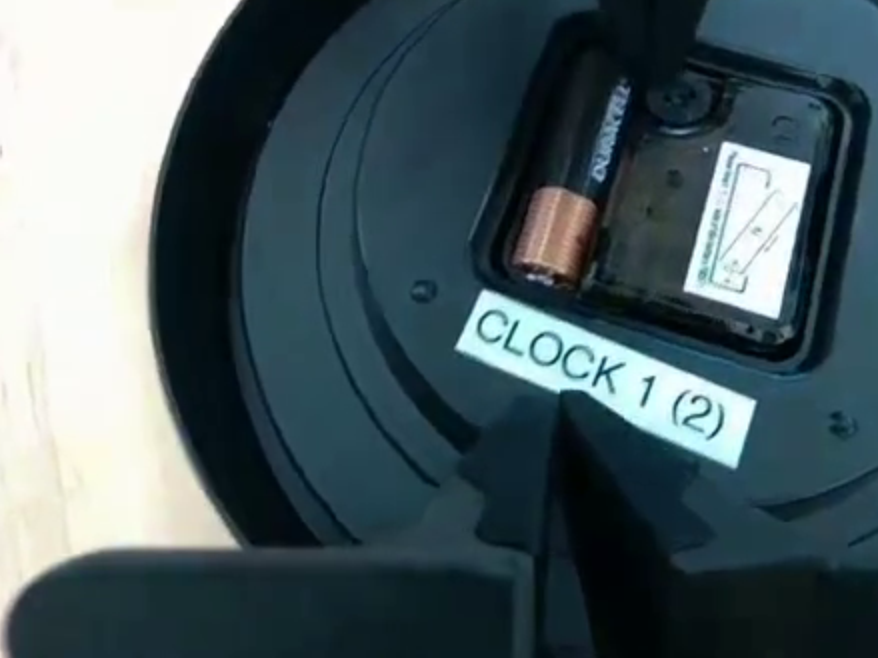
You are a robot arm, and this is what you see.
Prompt: How wide do my fingers need to spread to hold the white label @ (743,255)? (Unit: centimetres)
Response: 2.1 cm

Prompt: What's the camera depth reading for the white label @ (743,255)? (Unit: centimetres)
Response: 14.3 cm

